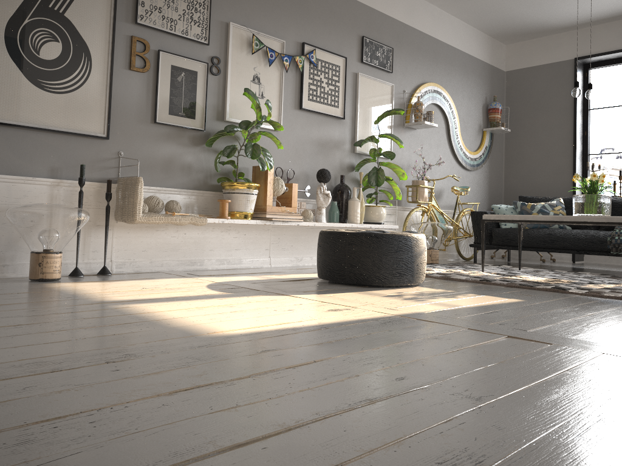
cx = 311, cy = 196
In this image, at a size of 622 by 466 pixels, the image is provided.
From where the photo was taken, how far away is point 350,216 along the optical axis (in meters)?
4.89

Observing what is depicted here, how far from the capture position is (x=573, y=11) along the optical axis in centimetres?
635

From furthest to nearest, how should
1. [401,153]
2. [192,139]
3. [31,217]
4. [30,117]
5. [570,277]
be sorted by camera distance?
[401,153]
[570,277]
[192,139]
[30,117]
[31,217]

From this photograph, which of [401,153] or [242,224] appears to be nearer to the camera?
[242,224]

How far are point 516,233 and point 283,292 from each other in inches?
139

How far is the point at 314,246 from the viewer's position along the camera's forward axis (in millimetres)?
4917

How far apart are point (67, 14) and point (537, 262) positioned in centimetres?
572

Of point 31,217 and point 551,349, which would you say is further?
point 31,217

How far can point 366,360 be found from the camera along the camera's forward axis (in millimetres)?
1514

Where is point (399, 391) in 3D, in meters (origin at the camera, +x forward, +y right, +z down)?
(1.25, 0.21, 0.45)

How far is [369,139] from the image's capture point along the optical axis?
5.18 meters

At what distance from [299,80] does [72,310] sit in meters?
3.18

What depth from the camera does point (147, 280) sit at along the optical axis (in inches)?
129

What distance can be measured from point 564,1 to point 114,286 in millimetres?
5745

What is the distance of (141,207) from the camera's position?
3.41 metres

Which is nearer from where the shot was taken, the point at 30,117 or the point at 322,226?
the point at 30,117

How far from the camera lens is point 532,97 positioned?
7293 mm

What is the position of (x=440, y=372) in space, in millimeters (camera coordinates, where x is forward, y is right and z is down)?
(1421, 343, 467)

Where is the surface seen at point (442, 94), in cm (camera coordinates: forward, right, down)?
(638, 156, -120)

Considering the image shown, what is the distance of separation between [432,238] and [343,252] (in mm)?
2268

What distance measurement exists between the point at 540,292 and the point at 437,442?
2.72m

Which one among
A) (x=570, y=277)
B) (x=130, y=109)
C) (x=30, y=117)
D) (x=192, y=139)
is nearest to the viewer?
(x=30, y=117)

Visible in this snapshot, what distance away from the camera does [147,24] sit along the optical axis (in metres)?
3.76
